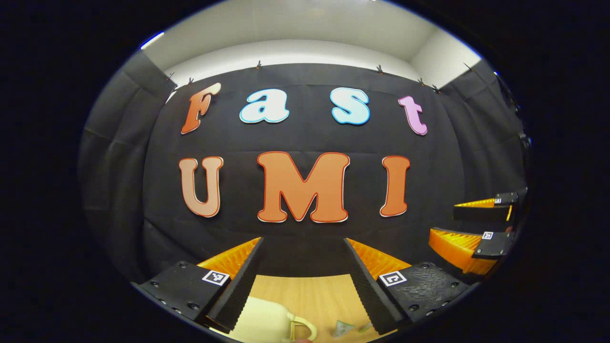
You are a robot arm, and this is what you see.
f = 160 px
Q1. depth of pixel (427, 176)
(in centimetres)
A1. 61.5

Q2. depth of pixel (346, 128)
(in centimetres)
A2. 64.0

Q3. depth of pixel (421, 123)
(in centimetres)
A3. 63.5

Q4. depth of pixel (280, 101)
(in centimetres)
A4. 65.5

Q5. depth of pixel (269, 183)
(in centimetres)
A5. 61.8

